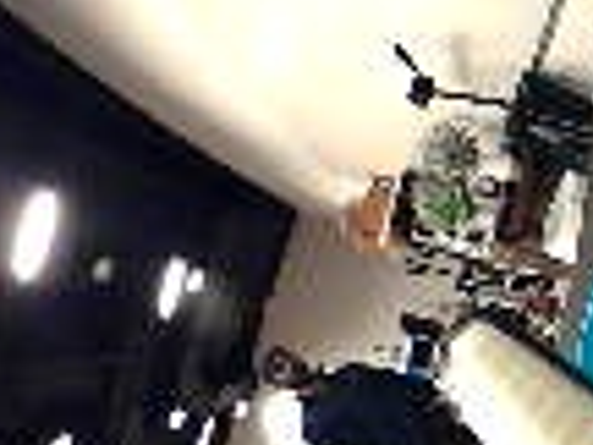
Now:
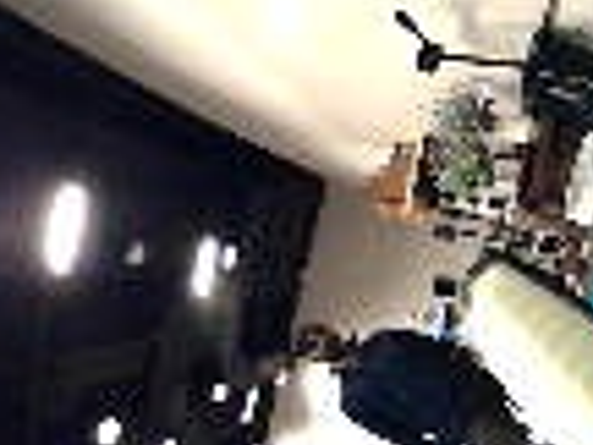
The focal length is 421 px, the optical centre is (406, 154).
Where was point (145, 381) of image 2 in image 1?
[103, 399]
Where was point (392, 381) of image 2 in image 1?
[356, 416]
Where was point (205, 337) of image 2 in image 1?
[166, 360]
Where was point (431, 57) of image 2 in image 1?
[423, 90]
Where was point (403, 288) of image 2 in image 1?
[371, 323]
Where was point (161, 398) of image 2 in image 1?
[118, 417]
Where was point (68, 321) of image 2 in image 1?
[29, 328]
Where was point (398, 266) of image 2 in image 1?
[367, 300]
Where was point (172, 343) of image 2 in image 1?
[132, 362]
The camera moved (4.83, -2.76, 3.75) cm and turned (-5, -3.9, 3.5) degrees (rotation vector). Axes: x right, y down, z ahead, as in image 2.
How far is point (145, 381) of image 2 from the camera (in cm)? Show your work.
Same point in image 1: (103, 399)
Lens distortion: too large to triangulate
Depth by eye ≈ 389.0 cm
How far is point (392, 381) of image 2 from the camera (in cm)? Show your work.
Same point in image 1: (356, 416)
Lens distortion: too large to triangulate
Depth by eye ≈ 177.8 cm
